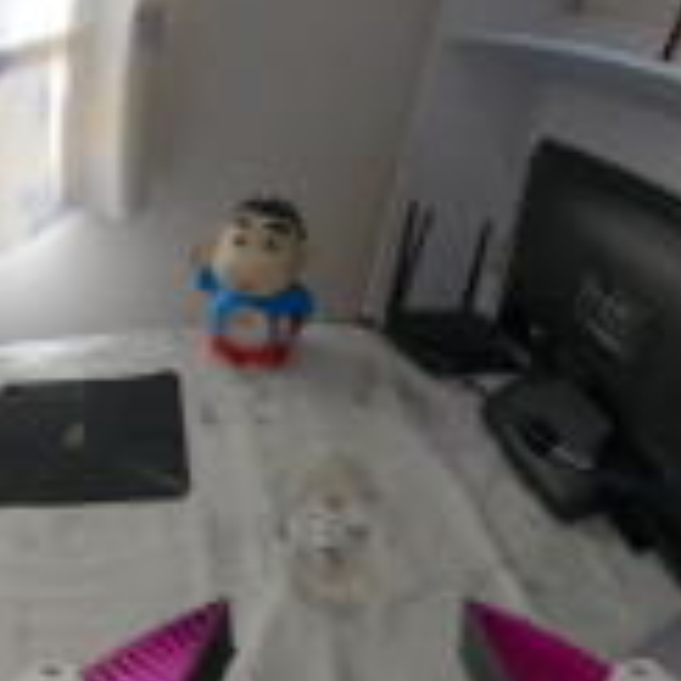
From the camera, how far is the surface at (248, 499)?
Maybe 45.7cm.
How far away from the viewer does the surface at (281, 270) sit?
Its depth is about 56.7cm.
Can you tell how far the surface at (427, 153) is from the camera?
The camera is 87.6cm from the surface at (427, 153).
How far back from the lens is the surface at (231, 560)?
Its depth is about 39.2cm.
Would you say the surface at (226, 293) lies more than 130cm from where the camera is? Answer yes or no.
no
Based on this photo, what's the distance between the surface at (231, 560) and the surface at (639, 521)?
They're about 48.7cm apart.
